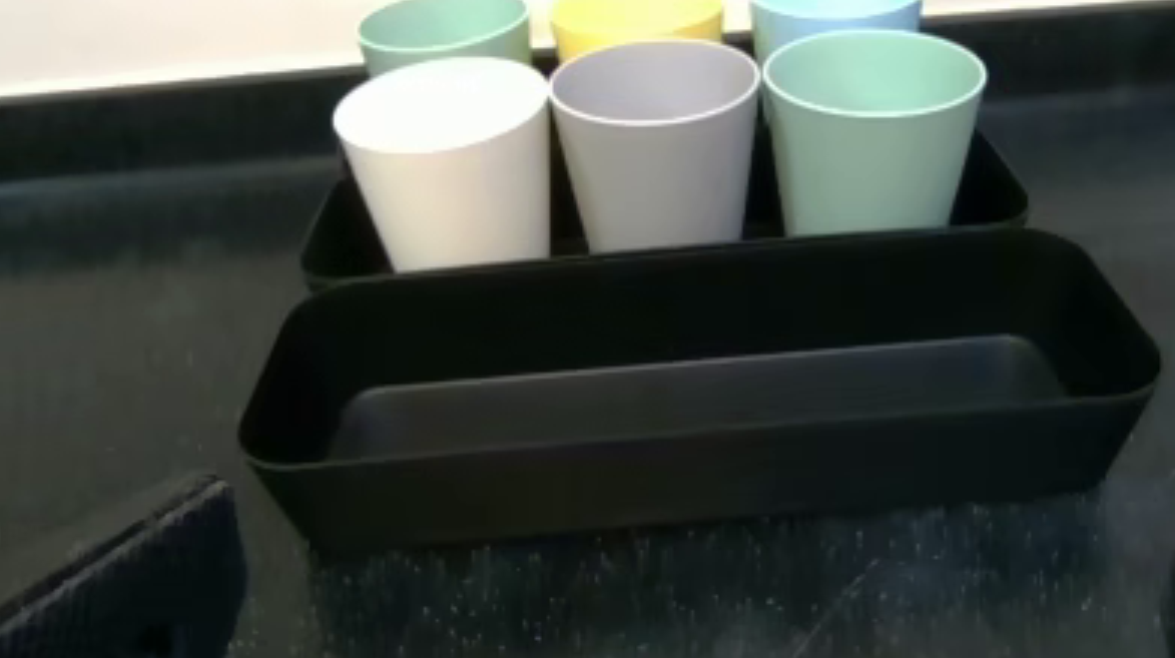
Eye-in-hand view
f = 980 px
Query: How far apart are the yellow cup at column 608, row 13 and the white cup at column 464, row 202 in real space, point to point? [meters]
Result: 0.124 m
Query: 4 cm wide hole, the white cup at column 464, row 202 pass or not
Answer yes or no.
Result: no
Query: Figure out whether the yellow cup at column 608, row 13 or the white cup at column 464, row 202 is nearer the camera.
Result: the white cup
